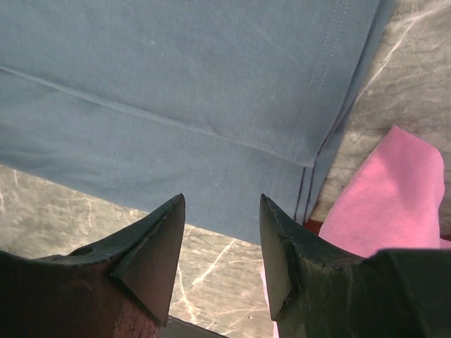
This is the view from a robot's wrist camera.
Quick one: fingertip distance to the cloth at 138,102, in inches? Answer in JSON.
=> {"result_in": 4.8}
